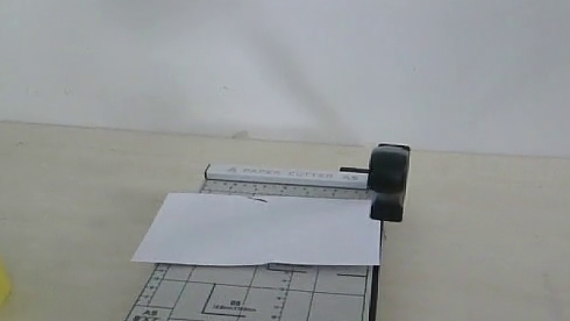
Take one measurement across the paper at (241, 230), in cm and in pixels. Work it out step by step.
Real size: about 20.0 cm
Edge pixels: (150, 228), (379, 234)
Size in pixels = sqrt((379 - 150)^2 + (234 - 228)^2) = 229 px
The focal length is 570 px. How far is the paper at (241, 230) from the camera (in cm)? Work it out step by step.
Distance from the camera = focal length * real size / size in pixels = 570 * 20.0 / 229 = 49.8 cm
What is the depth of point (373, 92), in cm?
65.8
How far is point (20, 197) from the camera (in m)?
0.617
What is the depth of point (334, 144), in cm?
70.5
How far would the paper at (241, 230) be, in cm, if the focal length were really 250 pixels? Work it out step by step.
Distance from the camera = focal length * real size / size in pixels = 250 * 20.0 / 229 = 21.8 cm
